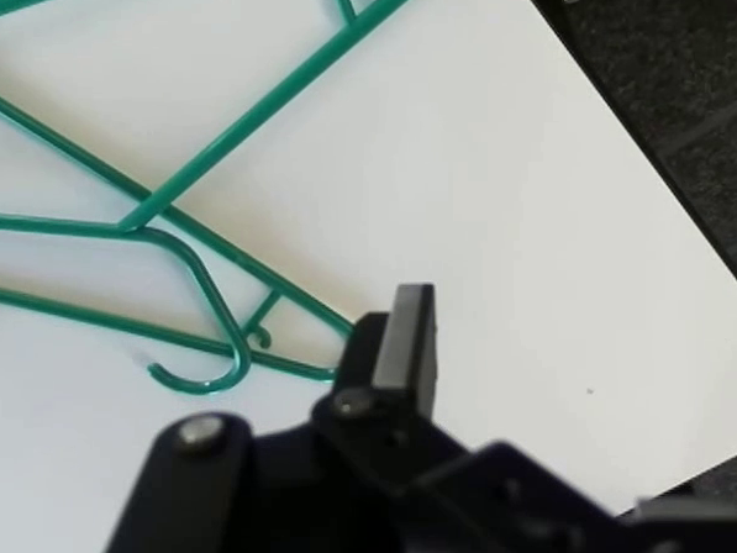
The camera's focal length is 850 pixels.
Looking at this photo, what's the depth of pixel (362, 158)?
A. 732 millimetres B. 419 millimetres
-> B.
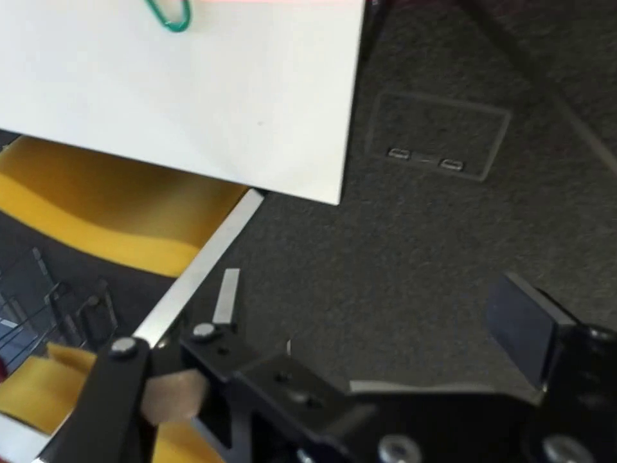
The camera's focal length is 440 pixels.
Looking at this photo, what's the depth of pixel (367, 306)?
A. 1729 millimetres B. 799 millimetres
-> A.
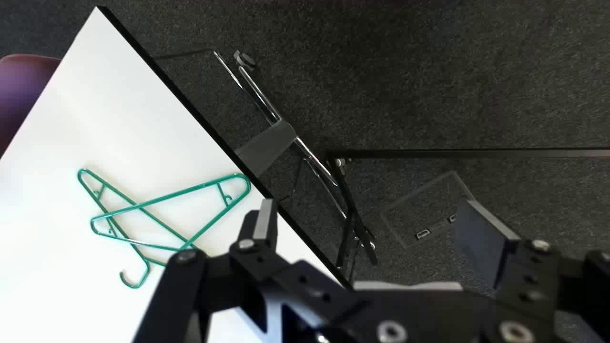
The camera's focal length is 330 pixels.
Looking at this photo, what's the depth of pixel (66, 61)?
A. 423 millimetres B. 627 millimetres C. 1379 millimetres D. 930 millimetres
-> B.
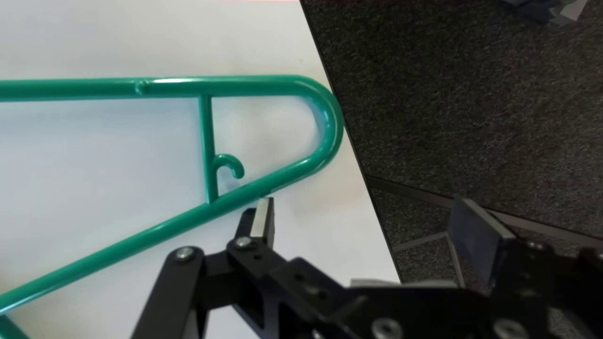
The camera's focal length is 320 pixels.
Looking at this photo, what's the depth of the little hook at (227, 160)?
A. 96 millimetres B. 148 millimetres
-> B.
